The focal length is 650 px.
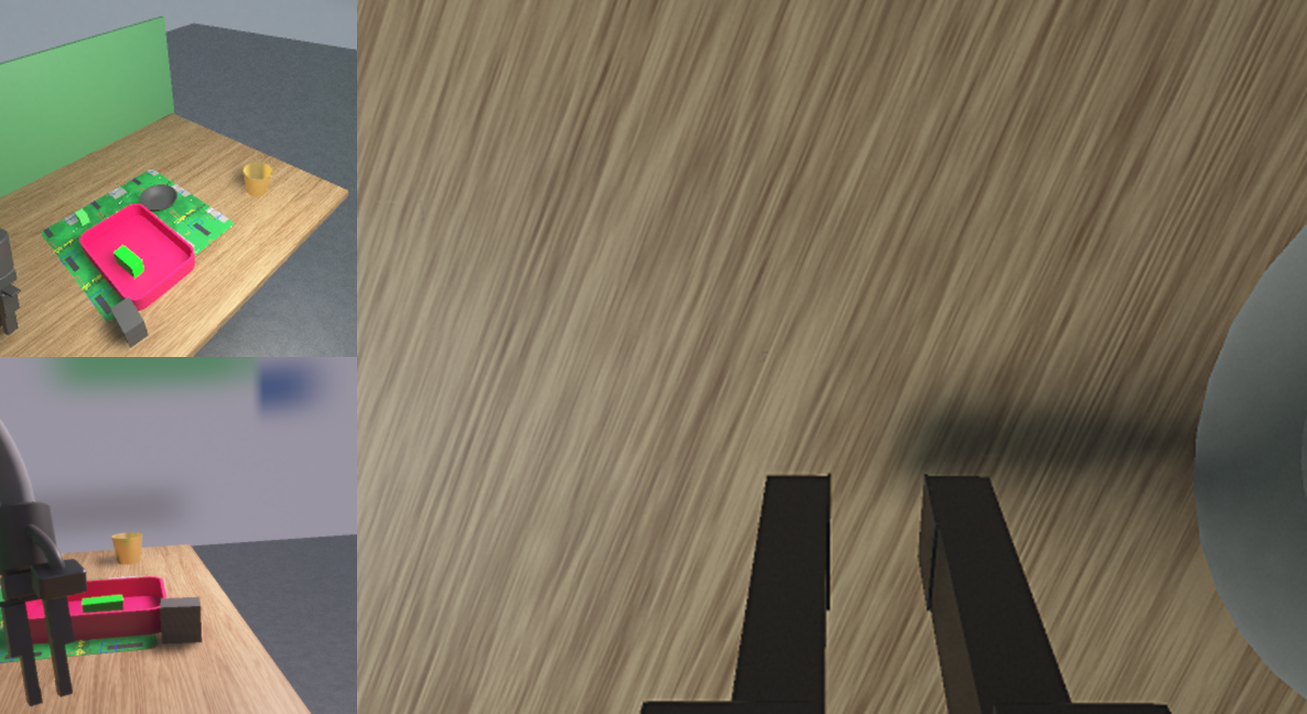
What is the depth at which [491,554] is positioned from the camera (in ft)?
0.579

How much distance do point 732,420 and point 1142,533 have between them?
115 millimetres

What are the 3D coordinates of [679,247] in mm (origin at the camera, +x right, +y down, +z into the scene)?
(-39, -28, 166)

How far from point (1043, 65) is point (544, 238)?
13.4 centimetres

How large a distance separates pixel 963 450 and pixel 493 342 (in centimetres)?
12.7

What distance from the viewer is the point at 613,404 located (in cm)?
17.1

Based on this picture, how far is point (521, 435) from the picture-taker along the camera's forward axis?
172 millimetres

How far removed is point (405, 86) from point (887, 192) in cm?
12.3

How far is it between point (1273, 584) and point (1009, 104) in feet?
0.456

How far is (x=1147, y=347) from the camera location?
170 millimetres

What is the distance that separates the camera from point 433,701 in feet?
0.597

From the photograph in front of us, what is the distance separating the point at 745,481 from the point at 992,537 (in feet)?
0.247

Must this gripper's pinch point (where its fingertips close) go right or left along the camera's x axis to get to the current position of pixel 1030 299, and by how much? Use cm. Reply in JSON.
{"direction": "right", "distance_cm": 4.2}

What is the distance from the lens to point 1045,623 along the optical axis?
0.590 feet

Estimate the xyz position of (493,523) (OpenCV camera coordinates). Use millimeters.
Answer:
(-92, 45, 175)

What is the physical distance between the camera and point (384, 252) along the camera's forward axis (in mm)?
166

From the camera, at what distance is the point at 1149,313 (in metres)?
0.169

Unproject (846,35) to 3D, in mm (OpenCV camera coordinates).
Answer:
(3, -79, 160)

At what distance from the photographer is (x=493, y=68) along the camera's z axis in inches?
6.32

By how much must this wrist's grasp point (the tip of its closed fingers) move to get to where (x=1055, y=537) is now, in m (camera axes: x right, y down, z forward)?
(0.051, 0.014, 0.032)

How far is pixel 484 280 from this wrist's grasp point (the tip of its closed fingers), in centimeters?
11.6
